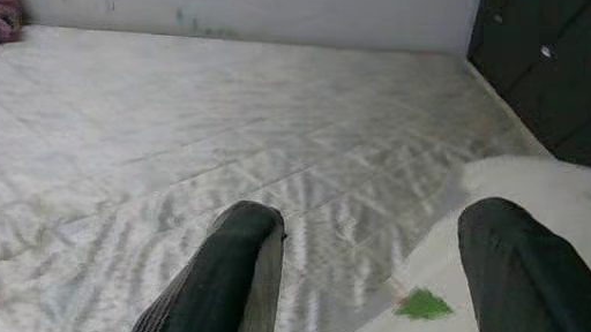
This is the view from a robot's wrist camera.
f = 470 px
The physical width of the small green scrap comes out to 4.3 cm.
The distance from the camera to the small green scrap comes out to 42.1 cm.
